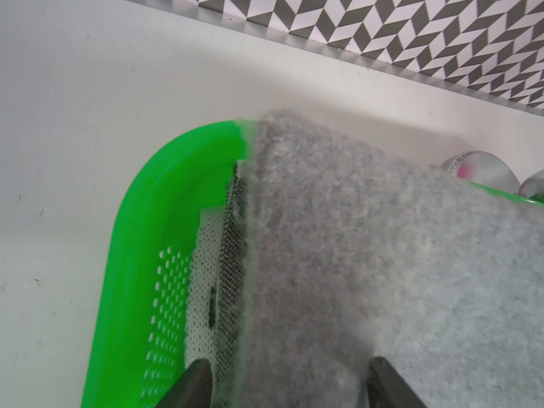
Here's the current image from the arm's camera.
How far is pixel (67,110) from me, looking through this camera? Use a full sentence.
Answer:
Pixel (67,110) lies at roughly 0.208 metres from the camera.
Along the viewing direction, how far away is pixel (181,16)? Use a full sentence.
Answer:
In camera coordinates, pixel (181,16) has a depth of 0.269 metres.
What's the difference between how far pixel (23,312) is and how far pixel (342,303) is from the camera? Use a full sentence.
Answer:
Measured from the camera, pixel (23,312) sits behind pixel (342,303) by 0.073 metres.
